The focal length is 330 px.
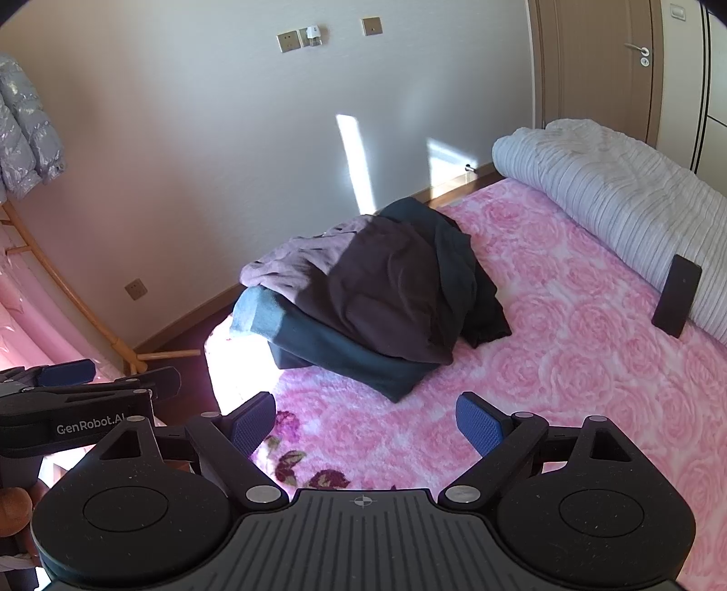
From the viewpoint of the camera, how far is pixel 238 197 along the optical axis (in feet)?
4.046

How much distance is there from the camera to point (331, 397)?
49.7 centimetres

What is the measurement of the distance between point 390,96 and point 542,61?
1029mm

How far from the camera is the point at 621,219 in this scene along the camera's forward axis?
491 mm

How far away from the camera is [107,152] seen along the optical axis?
2.765 ft

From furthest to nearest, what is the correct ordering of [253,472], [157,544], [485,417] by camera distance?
[485,417] > [253,472] > [157,544]

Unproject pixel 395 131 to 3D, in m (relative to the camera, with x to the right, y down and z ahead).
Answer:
(0.189, -0.832, 1.328)

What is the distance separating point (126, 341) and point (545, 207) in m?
1.707

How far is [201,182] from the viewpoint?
3.674 ft

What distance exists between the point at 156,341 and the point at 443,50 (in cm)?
189.4

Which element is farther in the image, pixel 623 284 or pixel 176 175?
pixel 176 175

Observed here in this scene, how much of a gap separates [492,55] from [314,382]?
175.3 centimetres

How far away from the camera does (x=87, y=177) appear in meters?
0.850

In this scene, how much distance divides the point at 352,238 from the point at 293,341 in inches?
9.89

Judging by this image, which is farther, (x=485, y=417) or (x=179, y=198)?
(x=179, y=198)

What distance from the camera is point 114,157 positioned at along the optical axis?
34.28 inches

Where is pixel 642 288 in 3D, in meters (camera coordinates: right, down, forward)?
(0.567, -0.064, 0.483)

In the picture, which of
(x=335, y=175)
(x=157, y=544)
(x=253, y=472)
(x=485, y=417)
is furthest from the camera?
(x=335, y=175)

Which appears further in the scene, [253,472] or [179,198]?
[179,198]

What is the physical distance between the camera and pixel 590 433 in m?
0.073

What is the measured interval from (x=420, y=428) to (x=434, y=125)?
57.03 inches

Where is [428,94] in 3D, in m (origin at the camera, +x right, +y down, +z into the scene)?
(0.342, -1.016, 1.258)

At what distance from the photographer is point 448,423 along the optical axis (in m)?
0.436
